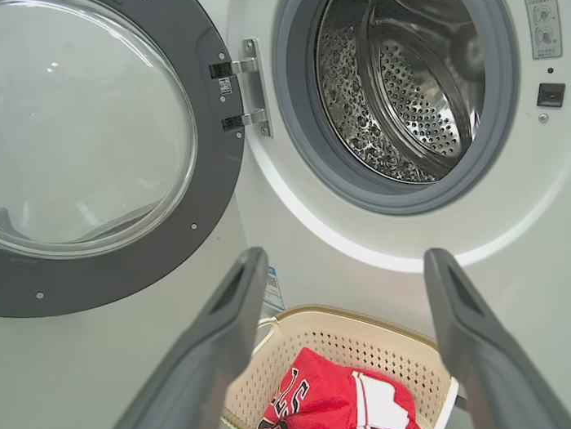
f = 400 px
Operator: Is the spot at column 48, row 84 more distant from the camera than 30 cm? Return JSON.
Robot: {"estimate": true}
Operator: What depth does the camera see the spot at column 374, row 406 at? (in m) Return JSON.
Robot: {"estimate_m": 0.489}
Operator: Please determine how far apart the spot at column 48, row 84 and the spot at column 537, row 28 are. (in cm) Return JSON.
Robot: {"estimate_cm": 47.7}
